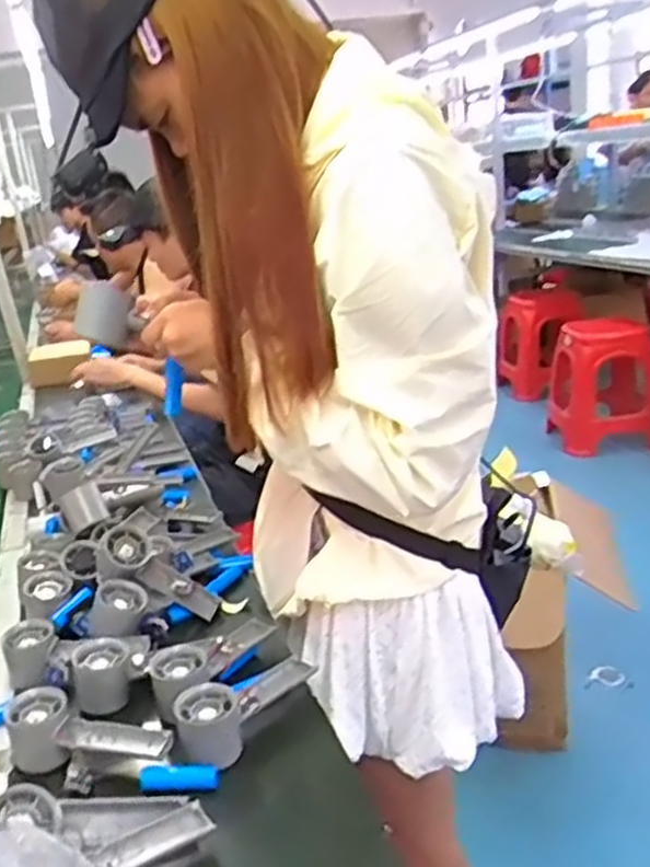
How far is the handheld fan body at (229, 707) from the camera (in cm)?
78.6
